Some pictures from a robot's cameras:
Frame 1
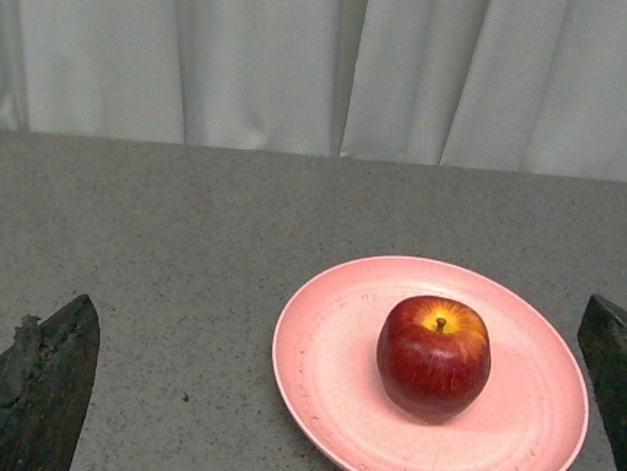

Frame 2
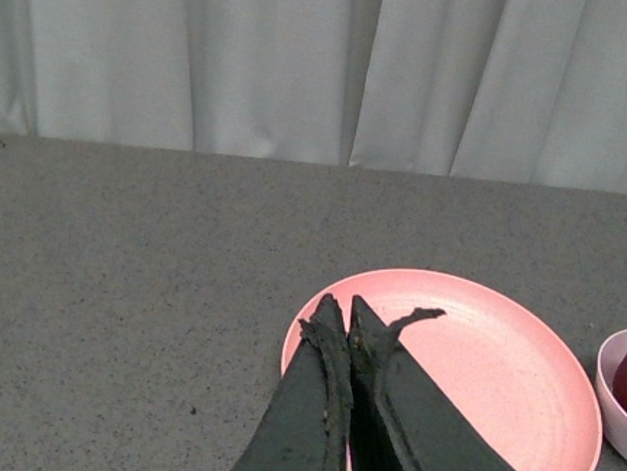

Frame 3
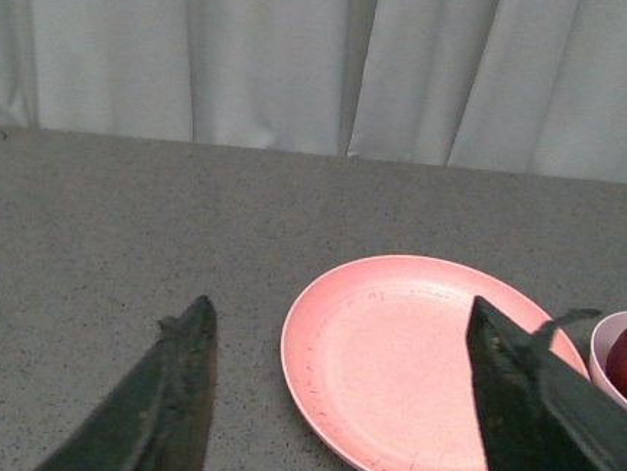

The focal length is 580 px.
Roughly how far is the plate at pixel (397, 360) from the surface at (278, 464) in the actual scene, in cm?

13

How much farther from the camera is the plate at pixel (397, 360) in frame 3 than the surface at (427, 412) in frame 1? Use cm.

7

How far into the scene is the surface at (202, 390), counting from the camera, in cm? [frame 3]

9

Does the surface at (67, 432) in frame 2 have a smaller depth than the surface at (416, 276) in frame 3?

Yes

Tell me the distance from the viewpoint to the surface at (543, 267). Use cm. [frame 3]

60

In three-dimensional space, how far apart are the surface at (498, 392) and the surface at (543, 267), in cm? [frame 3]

55

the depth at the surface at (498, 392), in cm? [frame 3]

9

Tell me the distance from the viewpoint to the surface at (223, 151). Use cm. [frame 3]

74

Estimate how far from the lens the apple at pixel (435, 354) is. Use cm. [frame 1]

38

